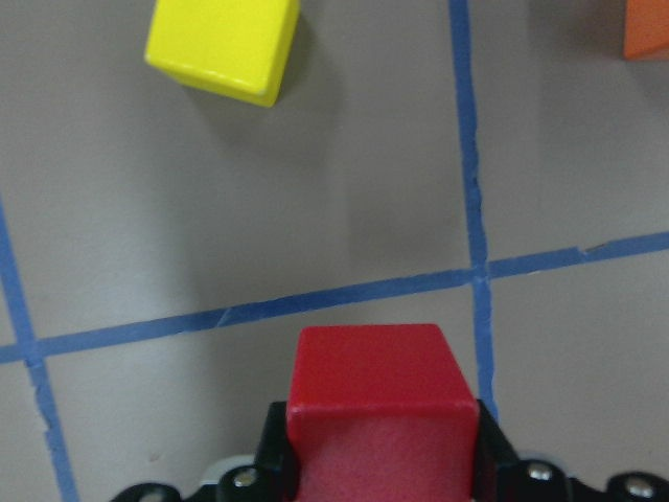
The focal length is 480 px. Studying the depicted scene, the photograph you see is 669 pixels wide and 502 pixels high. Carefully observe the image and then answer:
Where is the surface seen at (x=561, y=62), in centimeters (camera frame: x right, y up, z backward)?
(11.3, 9.6, -24.4)

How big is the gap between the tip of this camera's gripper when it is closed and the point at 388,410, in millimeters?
32

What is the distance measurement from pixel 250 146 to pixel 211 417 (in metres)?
0.148

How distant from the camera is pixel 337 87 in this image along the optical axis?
0.241 meters

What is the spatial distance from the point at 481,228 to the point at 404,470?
152mm

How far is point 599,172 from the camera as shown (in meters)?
0.254

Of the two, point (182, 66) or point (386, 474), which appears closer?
point (386, 474)

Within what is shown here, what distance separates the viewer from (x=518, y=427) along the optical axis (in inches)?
10.91

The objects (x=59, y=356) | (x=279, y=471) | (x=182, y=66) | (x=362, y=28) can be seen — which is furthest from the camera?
(x=59, y=356)

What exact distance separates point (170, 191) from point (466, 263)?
0.158m

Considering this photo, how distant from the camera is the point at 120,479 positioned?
271 mm

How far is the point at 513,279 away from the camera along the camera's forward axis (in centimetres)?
26.2

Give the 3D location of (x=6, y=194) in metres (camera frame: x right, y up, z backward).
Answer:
(-0.165, 0.030, -0.242)

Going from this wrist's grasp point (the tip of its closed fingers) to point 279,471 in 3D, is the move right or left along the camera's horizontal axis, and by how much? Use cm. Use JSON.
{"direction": "left", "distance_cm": 2.7}

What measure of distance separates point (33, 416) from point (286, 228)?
17.2cm

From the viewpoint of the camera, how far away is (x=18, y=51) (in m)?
0.231

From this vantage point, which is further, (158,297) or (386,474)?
(158,297)

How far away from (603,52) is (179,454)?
12.18 inches

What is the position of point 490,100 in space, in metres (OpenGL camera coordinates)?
(0.078, 0.077, -0.246)

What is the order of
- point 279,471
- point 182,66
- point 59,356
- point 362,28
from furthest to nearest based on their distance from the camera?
point 59,356
point 362,28
point 182,66
point 279,471

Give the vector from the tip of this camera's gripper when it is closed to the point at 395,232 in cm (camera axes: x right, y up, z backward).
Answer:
(1.8, 6.8, -9.5)

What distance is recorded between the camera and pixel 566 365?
0.272 m

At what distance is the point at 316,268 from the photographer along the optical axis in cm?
25.6

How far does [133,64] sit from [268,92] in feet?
0.268

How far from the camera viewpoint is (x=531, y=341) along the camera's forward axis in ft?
0.882

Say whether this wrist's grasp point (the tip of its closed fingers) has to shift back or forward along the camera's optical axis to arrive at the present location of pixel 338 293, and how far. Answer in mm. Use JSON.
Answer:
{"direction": "forward", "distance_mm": 99}
